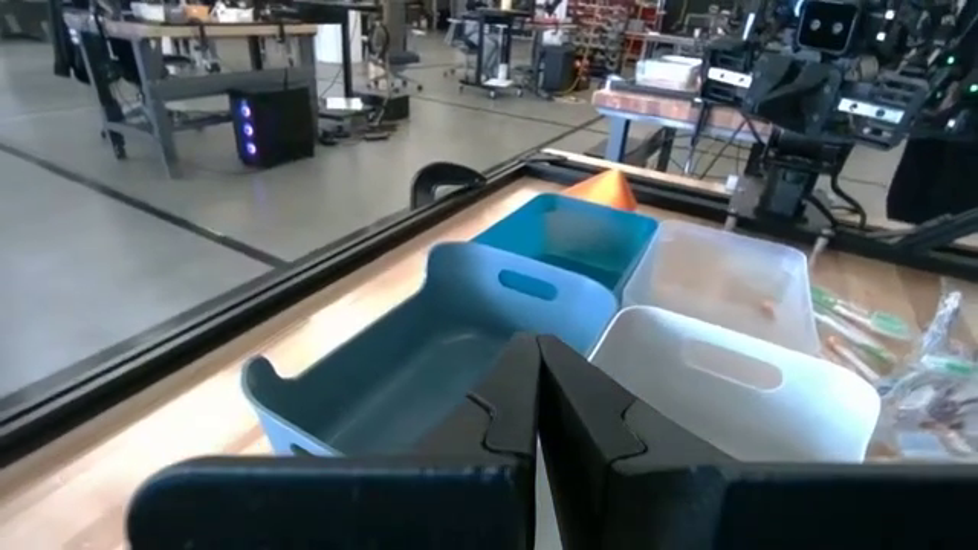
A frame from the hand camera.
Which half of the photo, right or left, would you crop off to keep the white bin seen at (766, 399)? left
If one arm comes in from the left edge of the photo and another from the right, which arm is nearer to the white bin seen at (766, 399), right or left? right
